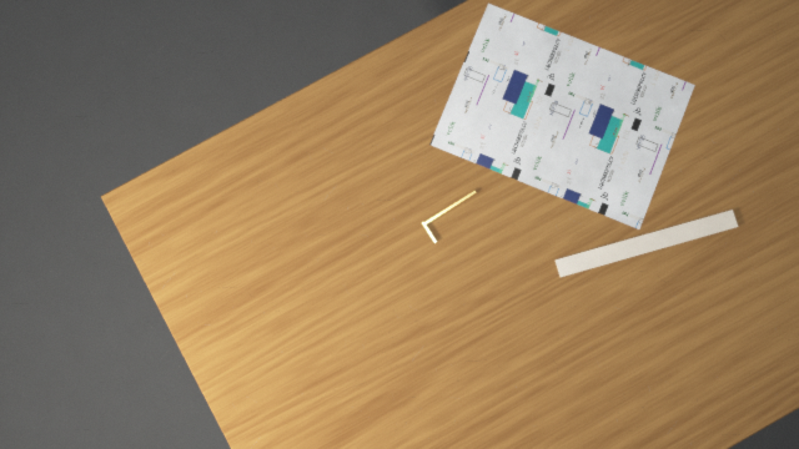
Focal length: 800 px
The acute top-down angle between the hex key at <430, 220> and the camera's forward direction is 58°.
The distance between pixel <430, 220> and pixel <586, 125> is 0.24 meters.
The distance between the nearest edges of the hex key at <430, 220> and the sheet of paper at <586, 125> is 0.03 meters.
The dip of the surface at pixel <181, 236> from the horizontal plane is 0°.
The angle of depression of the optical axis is 84°.
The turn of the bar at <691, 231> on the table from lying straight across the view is 16°.
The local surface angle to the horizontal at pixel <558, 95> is 0°.
